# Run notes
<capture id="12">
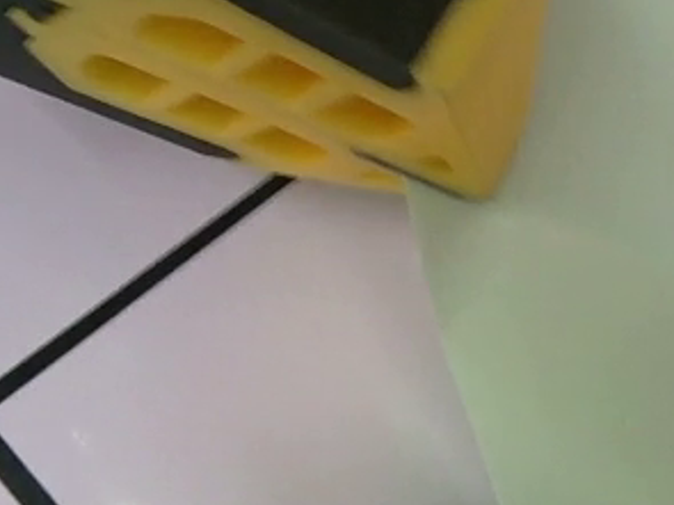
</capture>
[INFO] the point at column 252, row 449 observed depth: 146 mm
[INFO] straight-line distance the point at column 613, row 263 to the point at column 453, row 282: 29 mm
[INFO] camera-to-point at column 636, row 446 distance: 142 mm
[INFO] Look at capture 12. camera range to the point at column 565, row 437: 143 mm
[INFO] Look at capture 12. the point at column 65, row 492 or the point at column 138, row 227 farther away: the point at column 138, row 227
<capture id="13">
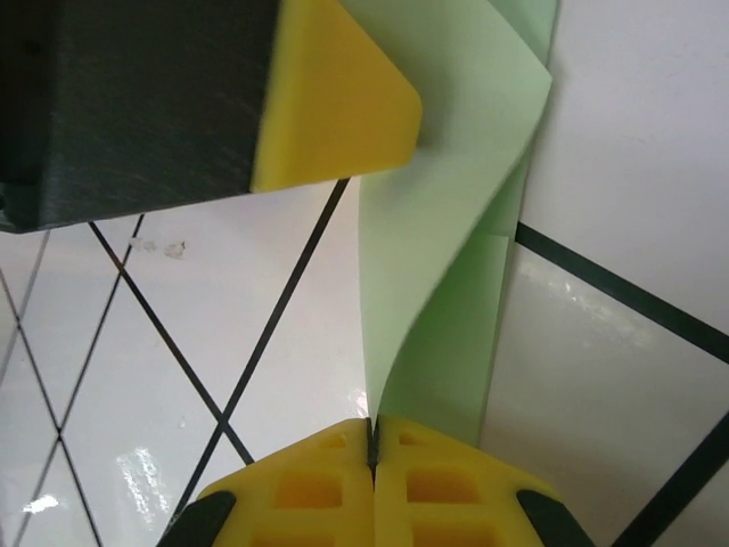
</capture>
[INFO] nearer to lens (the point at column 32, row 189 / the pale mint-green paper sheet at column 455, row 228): the point at column 32, row 189
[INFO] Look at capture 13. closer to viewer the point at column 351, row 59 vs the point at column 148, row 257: the point at column 351, row 59
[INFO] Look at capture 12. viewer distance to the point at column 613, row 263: 156 mm
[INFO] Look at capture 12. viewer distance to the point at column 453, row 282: 155 mm
